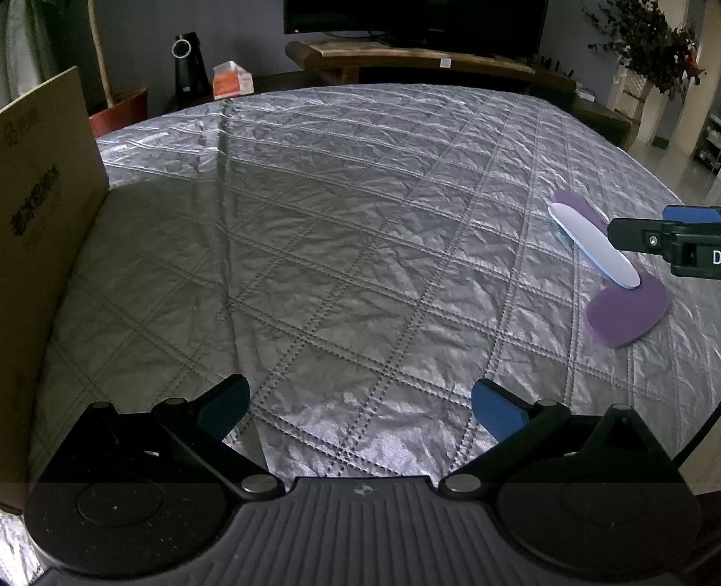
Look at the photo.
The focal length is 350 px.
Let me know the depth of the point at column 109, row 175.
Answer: 31.6 cm
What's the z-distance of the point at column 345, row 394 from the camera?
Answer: 16.1 cm
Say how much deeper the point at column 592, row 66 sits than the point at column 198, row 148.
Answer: 97.4 cm
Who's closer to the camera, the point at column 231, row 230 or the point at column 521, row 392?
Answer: the point at column 521, row 392
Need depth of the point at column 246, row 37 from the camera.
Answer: 94.9 cm
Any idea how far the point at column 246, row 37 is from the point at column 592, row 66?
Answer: 180.0 cm
